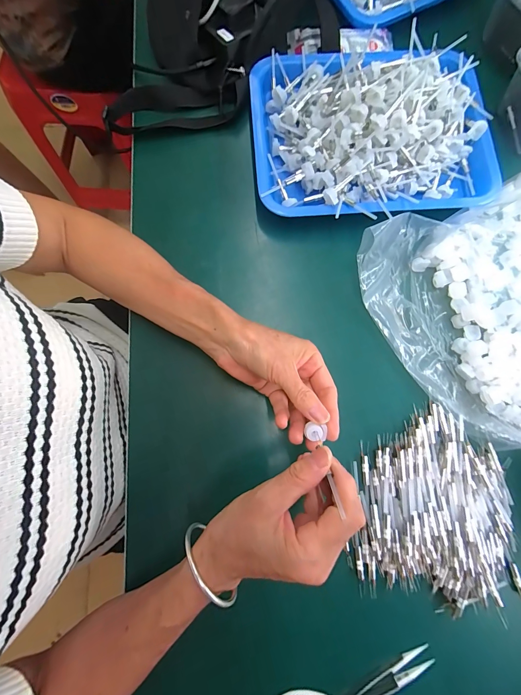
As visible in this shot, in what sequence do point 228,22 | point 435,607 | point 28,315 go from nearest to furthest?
point 28,315, point 435,607, point 228,22

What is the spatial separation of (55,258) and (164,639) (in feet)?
1.14

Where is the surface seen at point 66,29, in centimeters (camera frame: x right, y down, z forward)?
(-37.0, -60.8, 58.4)

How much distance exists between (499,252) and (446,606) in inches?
15.17

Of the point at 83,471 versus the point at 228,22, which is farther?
the point at 228,22

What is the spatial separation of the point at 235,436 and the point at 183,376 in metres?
0.09

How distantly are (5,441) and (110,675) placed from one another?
0.642ft

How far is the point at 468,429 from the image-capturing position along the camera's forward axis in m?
0.32

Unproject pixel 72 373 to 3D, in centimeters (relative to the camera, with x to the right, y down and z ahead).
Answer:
(-15.6, 2.2, 25.3)

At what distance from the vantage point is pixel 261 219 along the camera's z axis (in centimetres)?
36.4

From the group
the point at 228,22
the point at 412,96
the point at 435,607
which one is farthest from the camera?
the point at 228,22

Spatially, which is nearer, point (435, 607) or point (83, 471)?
point (83, 471)

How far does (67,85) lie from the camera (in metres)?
0.69

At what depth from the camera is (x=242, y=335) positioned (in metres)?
0.26

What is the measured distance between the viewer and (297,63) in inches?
15.40

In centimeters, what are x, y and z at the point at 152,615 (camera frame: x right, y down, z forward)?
(-8.0, 20.0, 22.8)

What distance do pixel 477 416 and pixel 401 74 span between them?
387mm

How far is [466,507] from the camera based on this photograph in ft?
0.97

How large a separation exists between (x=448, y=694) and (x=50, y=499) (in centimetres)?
43.1

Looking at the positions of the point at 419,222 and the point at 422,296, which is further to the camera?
the point at 422,296

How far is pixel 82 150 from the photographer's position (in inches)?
47.65

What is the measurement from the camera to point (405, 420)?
1.068 feet

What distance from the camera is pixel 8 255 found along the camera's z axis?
25.2 centimetres
